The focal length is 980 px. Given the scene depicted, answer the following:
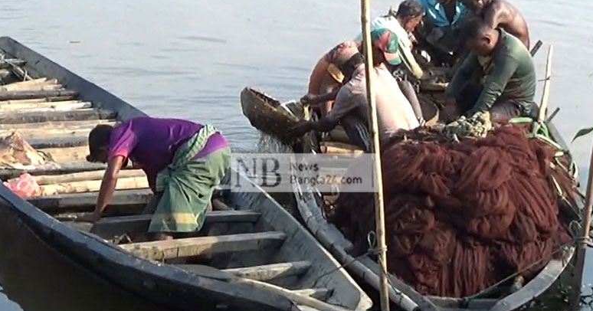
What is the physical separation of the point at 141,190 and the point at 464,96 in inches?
95.9

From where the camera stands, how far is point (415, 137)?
18.4 ft

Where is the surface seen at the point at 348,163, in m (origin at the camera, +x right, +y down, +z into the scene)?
(0.32, 0.05, 6.04)

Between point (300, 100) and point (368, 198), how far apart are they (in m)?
1.94

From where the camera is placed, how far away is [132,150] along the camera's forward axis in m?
5.35

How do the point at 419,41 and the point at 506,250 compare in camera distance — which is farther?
the point at 419,41

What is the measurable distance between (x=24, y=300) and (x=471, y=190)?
8.88ft

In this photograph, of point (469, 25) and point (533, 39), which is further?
point (533, 39)

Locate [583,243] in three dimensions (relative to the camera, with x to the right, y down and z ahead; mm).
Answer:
(1430, 441, 4858)

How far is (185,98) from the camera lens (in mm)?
9580

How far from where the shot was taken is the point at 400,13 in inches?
298

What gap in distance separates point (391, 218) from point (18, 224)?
2.76 metres

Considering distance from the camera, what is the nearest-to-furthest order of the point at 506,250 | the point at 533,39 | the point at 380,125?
the point at 506,250 < the point at 380,125 < the point at 533,39

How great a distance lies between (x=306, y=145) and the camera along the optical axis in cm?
660

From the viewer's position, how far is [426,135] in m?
5.60

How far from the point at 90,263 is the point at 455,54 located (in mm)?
4395

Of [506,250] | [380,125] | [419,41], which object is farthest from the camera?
[419,41]

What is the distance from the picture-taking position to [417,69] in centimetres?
769

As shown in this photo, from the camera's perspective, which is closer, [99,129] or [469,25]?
[99,129]

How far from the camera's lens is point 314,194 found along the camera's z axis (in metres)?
5.87

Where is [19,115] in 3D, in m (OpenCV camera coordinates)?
(-2.07, -0.30, 7.34)

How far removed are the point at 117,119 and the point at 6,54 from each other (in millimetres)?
2196

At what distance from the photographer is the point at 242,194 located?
237 inches
